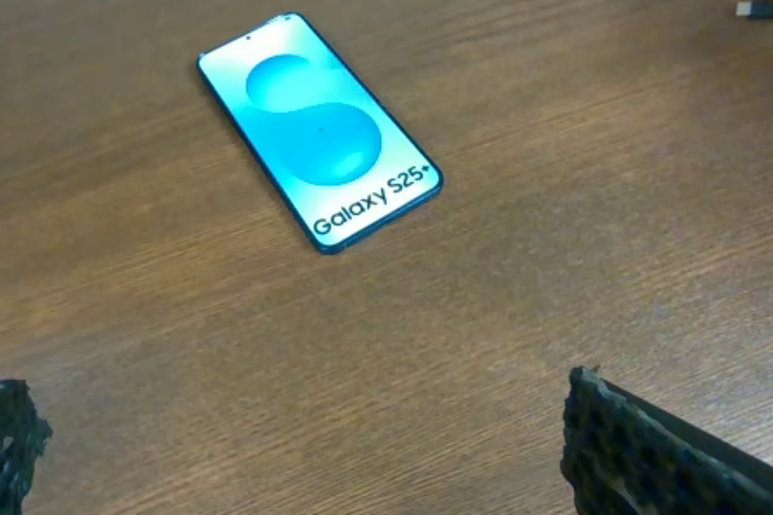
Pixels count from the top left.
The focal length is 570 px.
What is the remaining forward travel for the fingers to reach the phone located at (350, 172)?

20.0 cm

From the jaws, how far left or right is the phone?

right: 2.4 cm

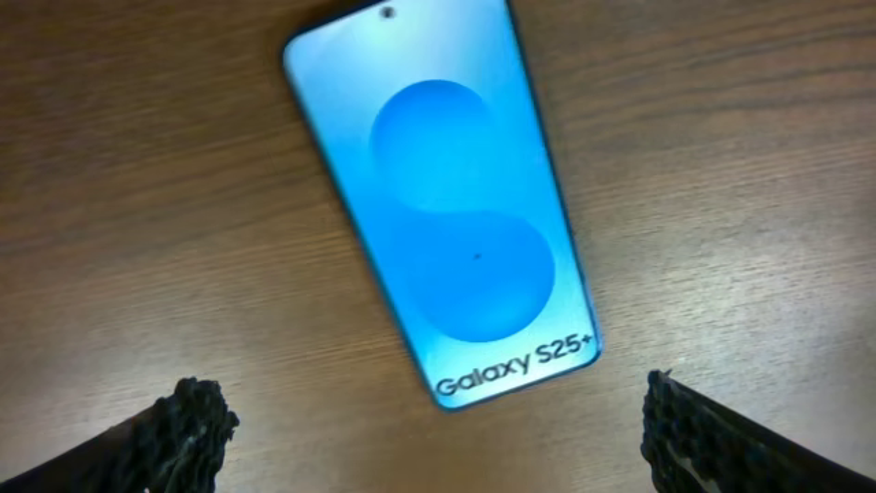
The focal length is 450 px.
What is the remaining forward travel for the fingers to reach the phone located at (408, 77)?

8.6 cm

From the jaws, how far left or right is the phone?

left: 0.9 cm

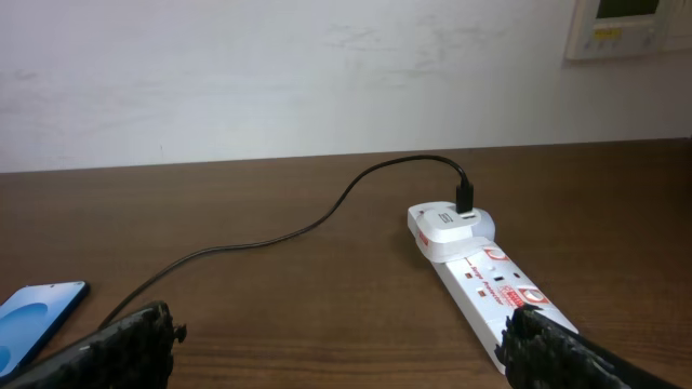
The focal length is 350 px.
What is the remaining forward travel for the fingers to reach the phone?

18.4 cm

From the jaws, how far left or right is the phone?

left: 29.5 cm

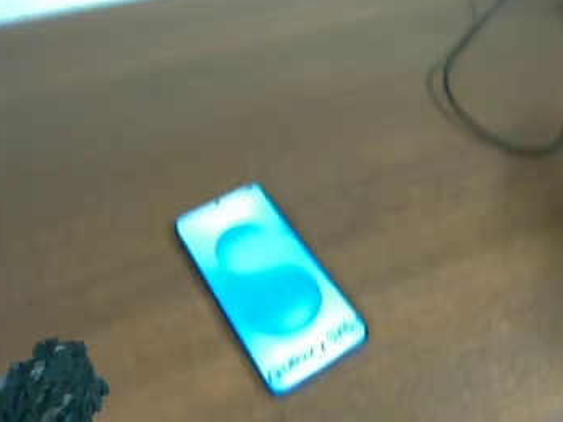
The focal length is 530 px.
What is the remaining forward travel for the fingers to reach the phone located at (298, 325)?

19.7 cm

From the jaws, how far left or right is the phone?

left: 2.9 cm

